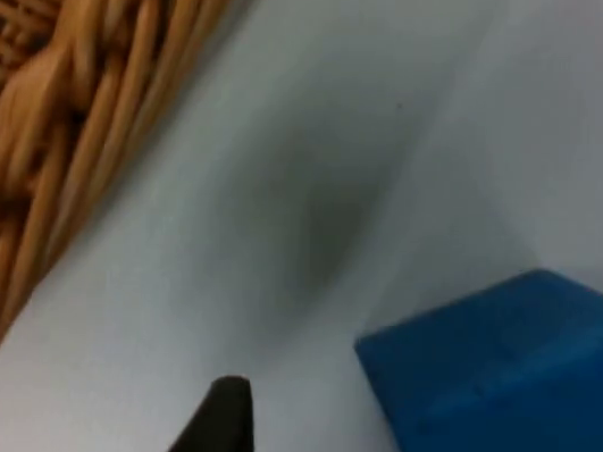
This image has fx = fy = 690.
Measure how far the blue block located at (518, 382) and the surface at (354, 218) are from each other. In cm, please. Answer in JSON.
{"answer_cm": 6.3}
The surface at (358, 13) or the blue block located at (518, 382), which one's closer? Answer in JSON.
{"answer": "blue block located at (518, 382)"}
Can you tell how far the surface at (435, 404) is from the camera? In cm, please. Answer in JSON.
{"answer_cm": 12.3}
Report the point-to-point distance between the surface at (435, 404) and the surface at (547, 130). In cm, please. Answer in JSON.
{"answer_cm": 8.4}
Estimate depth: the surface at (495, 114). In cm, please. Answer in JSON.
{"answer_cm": 17.3}
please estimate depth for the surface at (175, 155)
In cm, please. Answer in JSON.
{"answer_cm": 16.9}
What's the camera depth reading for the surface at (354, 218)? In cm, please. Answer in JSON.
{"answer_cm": 17.2}
